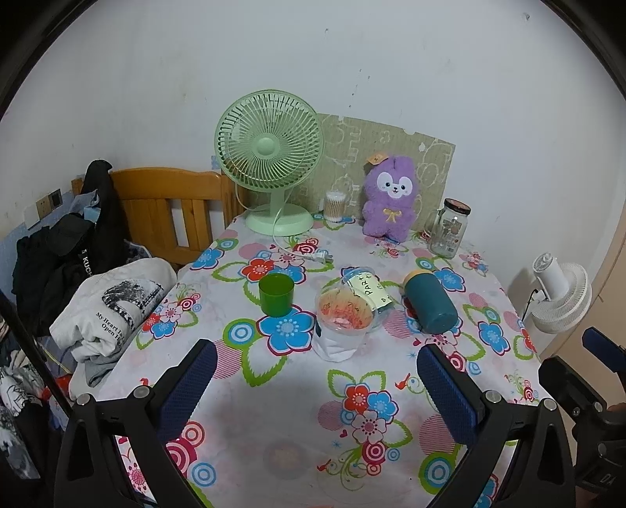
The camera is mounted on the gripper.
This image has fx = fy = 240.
Compute the position of the cotton-swab jar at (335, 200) relative to the camera in millimeters. Axis convention: x right, y up, z backward. Answer: 55, 193, -617
pos of the purple plush toy relative to cam, x right, y up, z backward, in millimeters Answer: 185, 219, -544
Identify the small green cup and give its position relative to the camera as x, y, z in millimeters, using the axes x right, y up, z backward. Answer: -62, -21, -366
